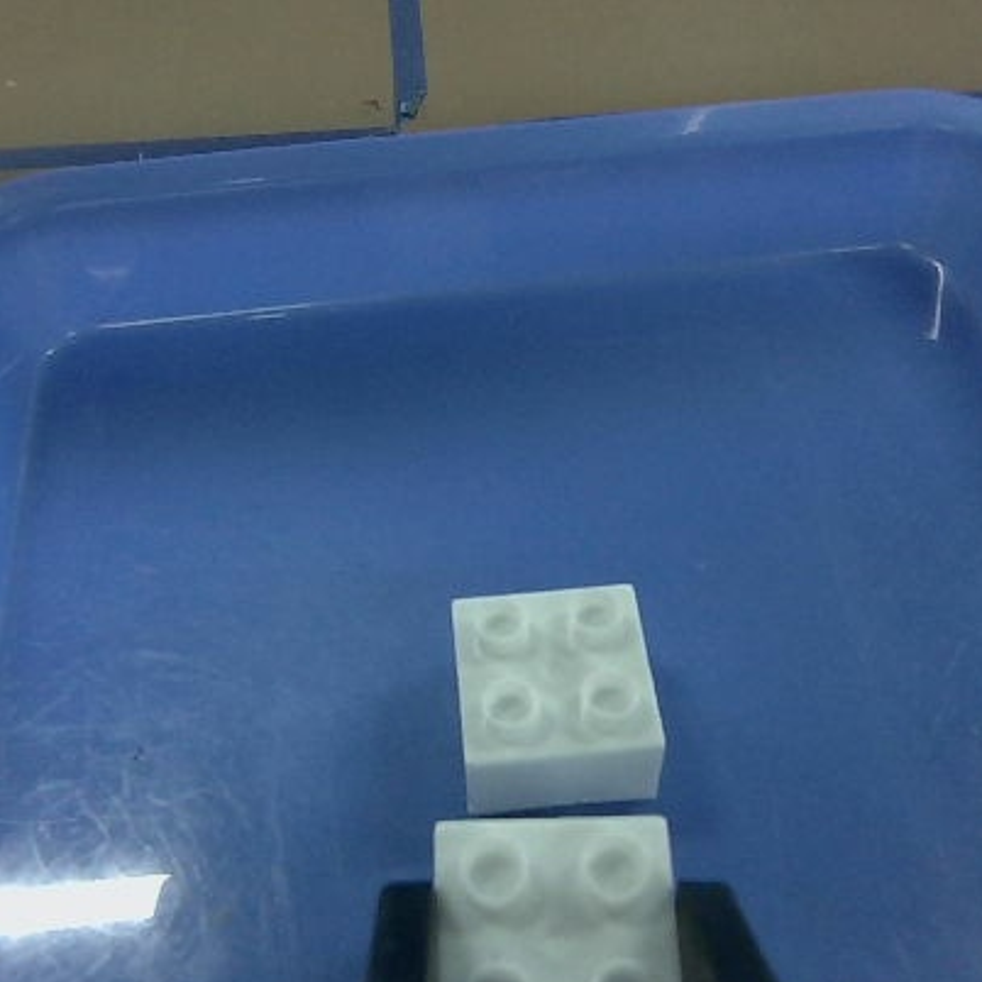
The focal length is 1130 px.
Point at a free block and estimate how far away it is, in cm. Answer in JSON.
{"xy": [555, 692], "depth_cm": 18.4}
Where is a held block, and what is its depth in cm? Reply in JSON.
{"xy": [555, 949], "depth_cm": 14.4}
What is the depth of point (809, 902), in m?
0.181
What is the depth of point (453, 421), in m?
0.249
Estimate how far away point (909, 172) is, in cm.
26.8
